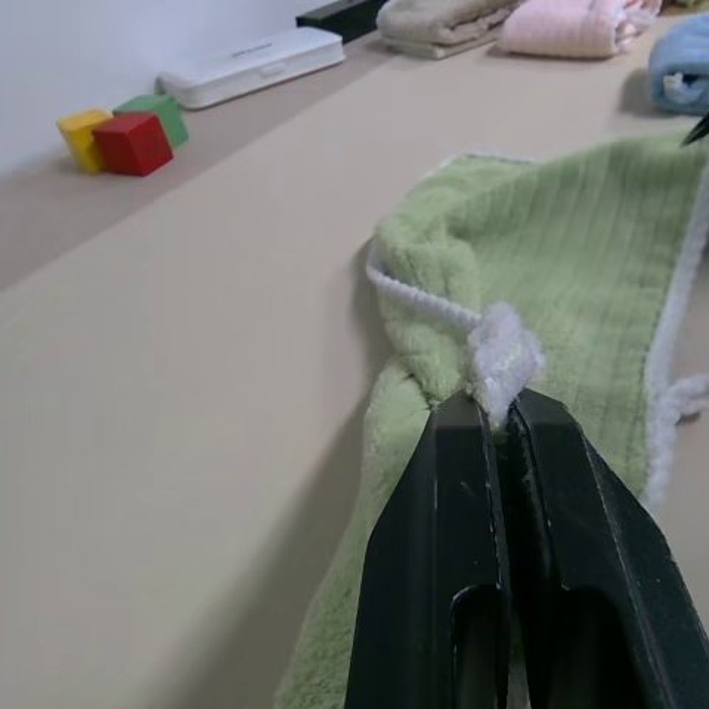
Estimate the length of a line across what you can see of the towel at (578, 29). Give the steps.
Real size ≈ 15.3 cm
Edges: (502, 29), (643, 29)
Size in the image = 643 - 502 = 141 px
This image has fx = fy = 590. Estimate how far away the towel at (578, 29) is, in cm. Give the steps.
Distance = focal length × real size / size in the image = 590 × 15.3 / 141 = 64.0 cm
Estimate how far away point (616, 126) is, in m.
0.465
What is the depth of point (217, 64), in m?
0.624
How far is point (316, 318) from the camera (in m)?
0.300
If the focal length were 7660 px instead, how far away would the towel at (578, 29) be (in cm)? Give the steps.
Distance = focal length × real size / size in the image = 7660 × 15.3 / 141 = 831.2 cm
